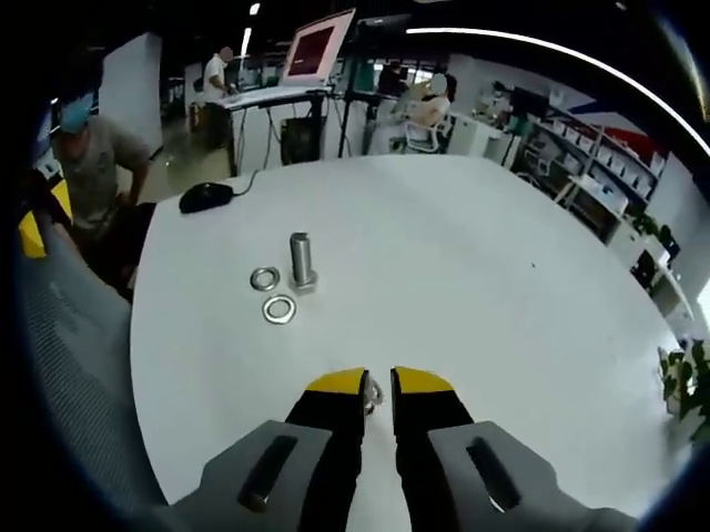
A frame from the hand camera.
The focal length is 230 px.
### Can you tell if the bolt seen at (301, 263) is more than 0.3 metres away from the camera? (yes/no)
No.

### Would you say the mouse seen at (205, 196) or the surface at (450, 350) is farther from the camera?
I think the mouse seen at (205, 196).

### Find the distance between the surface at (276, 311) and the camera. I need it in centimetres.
Close to 22.5 centimetres.

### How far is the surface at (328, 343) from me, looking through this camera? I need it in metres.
About 0.211 metres.

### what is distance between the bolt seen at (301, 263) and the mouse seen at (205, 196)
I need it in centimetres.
That's roughly 27.0 centimetres.

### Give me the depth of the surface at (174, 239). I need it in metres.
It's roughly 0.271 metres from the lens.

